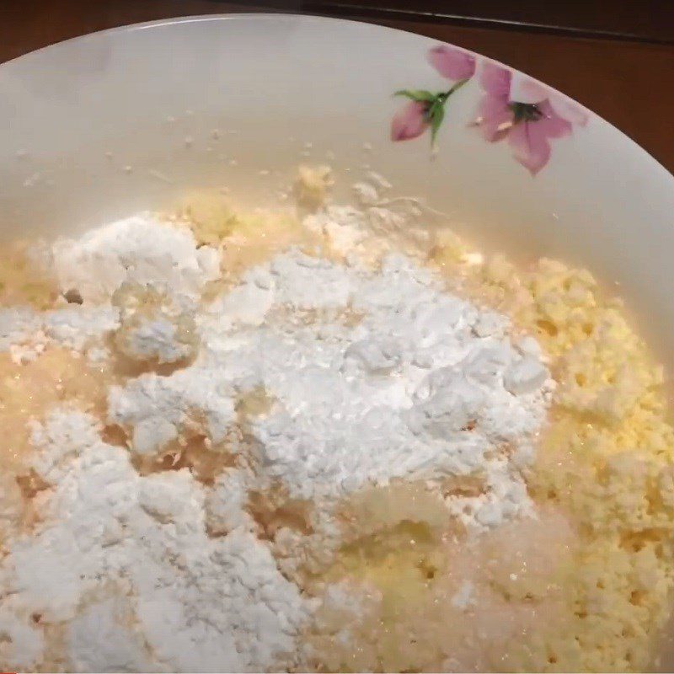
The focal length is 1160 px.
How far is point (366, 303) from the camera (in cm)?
31.2
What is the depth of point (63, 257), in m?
0.327
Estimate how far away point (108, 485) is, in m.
0.290
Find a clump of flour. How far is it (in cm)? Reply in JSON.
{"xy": [355, 382], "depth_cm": 29.9}
